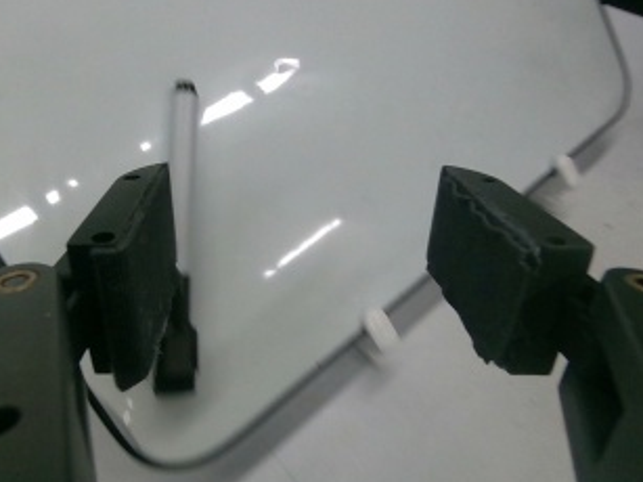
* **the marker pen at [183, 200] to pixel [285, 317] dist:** 0.067 m.
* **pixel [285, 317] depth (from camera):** 0.199 m.
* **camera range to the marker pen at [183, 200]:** 0.178 m.
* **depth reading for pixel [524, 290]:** 0.084 m.
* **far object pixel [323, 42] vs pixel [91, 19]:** Pixel [323, 42].
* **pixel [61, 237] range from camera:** 0.156 m.
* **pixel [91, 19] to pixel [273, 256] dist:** 0.118 m.
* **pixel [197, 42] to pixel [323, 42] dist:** 0.062 m.
